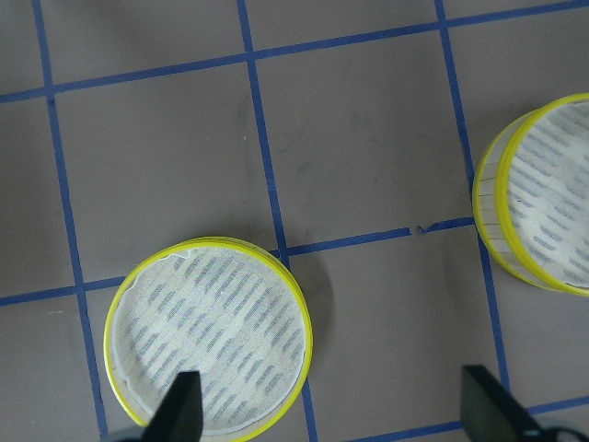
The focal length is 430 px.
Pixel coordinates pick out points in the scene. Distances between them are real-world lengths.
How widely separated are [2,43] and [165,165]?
0.25 metres

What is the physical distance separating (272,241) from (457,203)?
0.750ft

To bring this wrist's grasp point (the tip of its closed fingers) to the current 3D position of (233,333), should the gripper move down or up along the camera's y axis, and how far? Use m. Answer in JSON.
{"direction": "down", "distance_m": 0.070}

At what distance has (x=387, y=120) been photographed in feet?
1.69

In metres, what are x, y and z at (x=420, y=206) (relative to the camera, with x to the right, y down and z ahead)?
(0.145, -0.014, 0.515)

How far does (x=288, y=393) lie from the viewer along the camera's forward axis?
45.9 cm

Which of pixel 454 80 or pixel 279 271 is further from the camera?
pixel 454 80

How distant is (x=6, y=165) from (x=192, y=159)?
0.22m

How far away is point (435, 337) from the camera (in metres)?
0.51

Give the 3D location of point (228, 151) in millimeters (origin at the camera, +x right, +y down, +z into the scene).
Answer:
(-86, -80, 511)

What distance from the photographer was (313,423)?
0.51 m

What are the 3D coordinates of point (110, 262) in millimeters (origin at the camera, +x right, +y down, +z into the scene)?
(-225, 53, 507)

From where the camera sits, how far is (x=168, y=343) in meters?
0.48

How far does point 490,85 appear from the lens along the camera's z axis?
1.699ft

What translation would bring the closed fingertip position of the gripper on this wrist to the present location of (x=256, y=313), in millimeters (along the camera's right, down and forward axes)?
(-60, 47, 320)

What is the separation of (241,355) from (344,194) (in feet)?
0.73

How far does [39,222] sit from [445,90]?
514 millimetres

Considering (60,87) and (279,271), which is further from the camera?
(60,87)

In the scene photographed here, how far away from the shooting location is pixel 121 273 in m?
0.51

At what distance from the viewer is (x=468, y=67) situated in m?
0.52

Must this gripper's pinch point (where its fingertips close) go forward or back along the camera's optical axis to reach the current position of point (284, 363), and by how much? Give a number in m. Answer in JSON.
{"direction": "forward", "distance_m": 0.319}

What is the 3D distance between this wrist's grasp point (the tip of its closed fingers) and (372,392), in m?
0.39

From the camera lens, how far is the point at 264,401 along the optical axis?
0.48 metres

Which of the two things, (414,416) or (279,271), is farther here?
(414,416)

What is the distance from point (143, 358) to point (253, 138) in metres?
0.28
